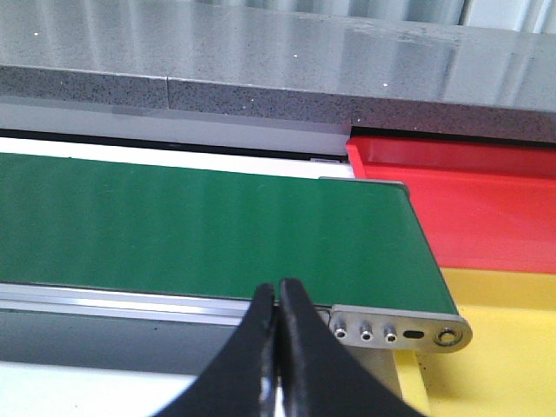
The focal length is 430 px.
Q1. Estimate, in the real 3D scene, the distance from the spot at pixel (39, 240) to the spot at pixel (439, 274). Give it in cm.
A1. 25.4

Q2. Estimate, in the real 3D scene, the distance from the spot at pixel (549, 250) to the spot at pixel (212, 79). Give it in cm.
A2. 39.6

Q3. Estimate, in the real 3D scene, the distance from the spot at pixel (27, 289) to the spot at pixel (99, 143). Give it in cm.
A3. 34.9

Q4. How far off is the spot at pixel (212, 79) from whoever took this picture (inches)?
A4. 19.7

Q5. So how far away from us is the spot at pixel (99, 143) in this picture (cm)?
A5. 55.7

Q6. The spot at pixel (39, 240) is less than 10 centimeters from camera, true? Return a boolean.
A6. False

